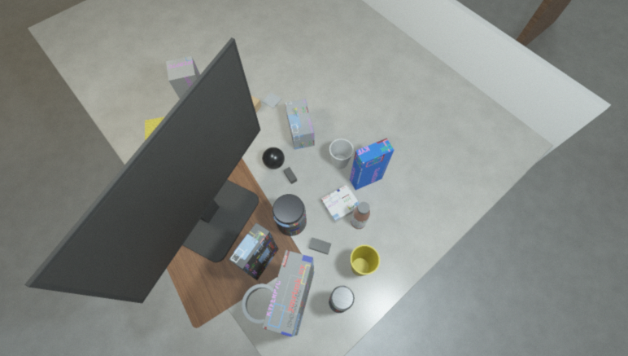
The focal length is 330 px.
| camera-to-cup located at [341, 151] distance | 996 mm |
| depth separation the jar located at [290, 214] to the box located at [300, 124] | 158 mm |
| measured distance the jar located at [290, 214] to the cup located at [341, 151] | 286 mm |
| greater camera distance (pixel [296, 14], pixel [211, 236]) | Pixel [296, 14] |
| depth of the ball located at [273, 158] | 943 mm |
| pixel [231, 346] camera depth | 1396 mm |
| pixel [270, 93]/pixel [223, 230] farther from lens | Pixel [270, 93] |
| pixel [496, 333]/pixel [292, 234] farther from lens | Pixel [496, 333] |
